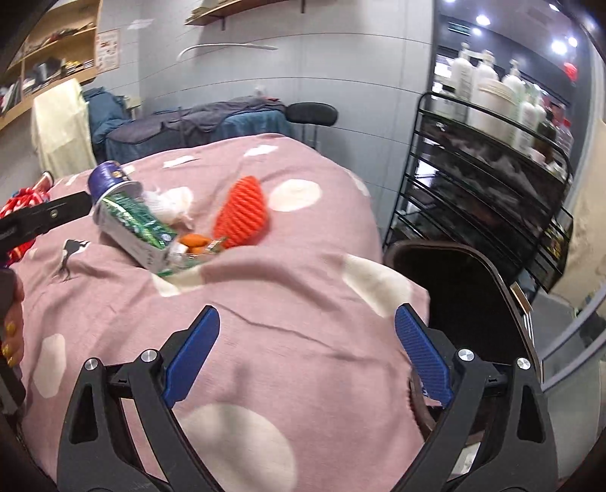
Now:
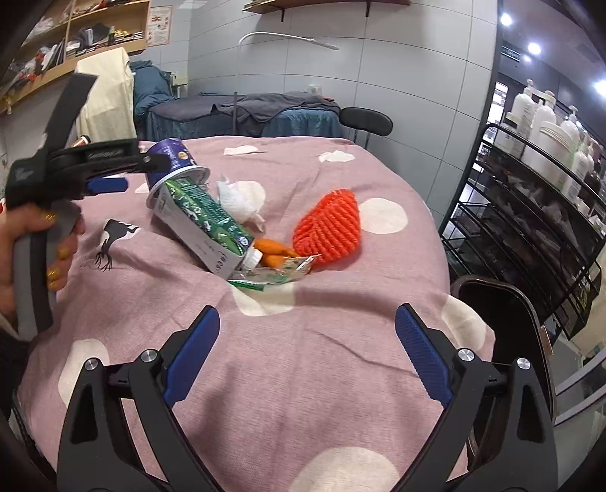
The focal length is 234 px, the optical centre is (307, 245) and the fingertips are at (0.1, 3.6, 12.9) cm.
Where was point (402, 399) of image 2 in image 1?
[286, 360]
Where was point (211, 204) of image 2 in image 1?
[140, 211]
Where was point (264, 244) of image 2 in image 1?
[188, 238]
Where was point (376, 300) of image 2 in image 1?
[266, 268]
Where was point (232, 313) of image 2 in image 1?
[153, 296]
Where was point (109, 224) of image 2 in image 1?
[67, 243]
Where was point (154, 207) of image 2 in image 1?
[99, 223]
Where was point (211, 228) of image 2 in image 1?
[138, 231]
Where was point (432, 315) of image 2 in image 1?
[323, 276]
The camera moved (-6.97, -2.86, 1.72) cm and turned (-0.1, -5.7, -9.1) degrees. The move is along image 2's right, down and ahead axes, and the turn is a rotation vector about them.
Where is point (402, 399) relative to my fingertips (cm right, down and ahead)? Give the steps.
Same point in image 1: (286, 360)
Lens distortion: too large to triangulate
Depth by eye ≈ 11.3 cm
Right of the camera ≈ 5.9 cm
Down from the camera ≈ 9.6 cm
From the fingertips = (right, down, depth) - fingertips = (5.9, 9.6, 11.3) - (0.1, 3.6, 12.9) = (5.8, 6.0, -1.6) cm
Would the fingertips close on that exact spot? no
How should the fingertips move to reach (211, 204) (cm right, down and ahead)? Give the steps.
Same point in image 1: (140, 211)
Lens distortion: too large to triangulate
Depth by eye ≈ 23.4 cm
Right of the camera ≈ -10.3 cm
Down from the camera ≈ -4.4 cm
From the fingertips = (right, down, depth) - fingertips = (-10.3, -4.4, 23.4) - (0.1, 3.6, 12.9) = (-10.4, -8.0, 10.5) cm
Would the fingertips close on that exact spot? no
